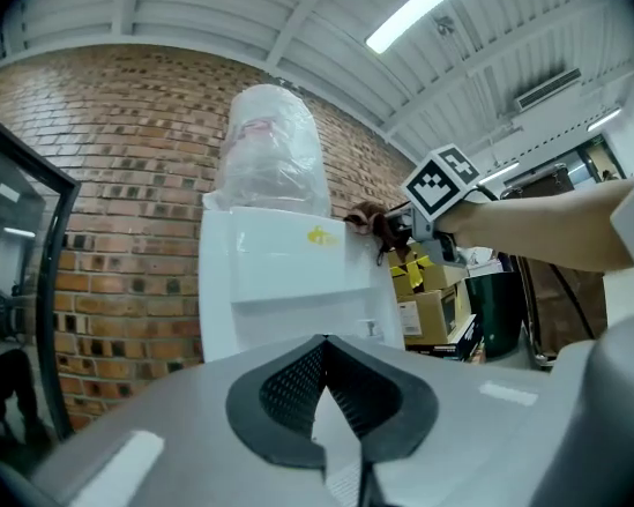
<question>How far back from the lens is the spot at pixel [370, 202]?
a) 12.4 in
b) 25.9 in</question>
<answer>a</answer>
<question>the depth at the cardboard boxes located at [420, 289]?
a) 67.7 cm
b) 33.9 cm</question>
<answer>a</answer>
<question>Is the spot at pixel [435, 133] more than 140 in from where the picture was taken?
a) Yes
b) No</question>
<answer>b</answer>
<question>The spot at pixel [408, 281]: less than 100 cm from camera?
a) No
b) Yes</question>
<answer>b</answer>
